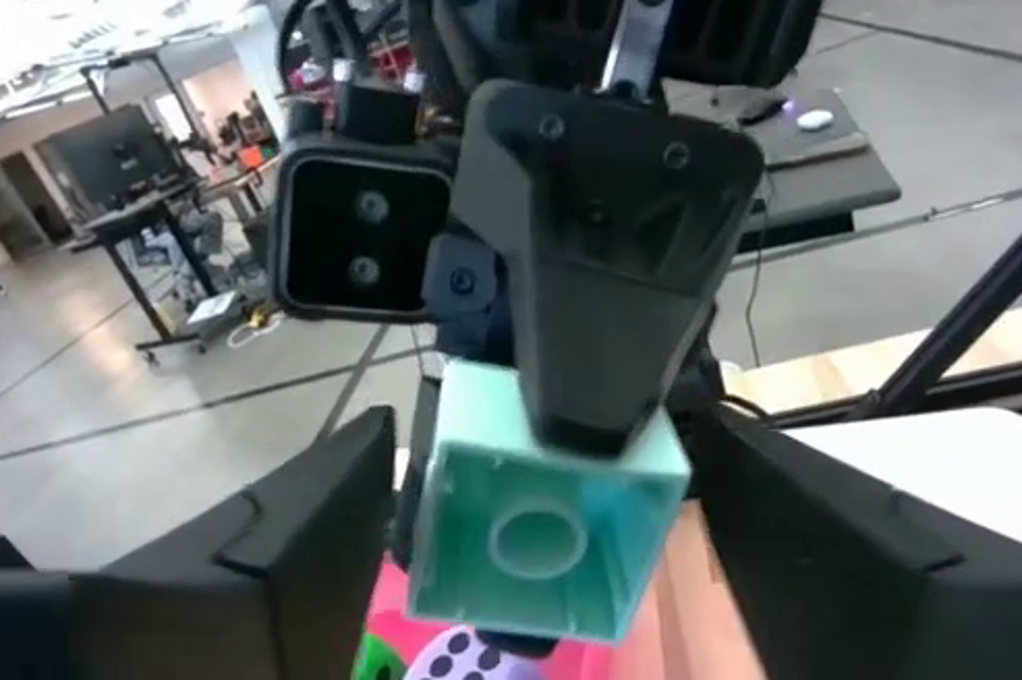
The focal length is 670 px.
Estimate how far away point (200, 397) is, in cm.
371.8
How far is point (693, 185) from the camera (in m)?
0.127
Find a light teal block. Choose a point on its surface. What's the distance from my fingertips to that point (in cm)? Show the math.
Where the fingertips would meet: pixel (551, 430), depth ~ 11.0 cm
Light teal block: pixel (546, 521), depth ~ 8.5 cm
Ahead = object depth - fingertip depth = 8.5 - 11.0 = -2.5 cm
Right of the fingertips ~ -0.3 cm
Down from the fingertips ~ 0.7 cm
Distance = sqrt(ahead**2 + right**2 + down**2) = sqrt((-2.5)**2 + (-0.3)**2 + 0.7**2) = 2.6 cm
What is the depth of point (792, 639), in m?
0.078
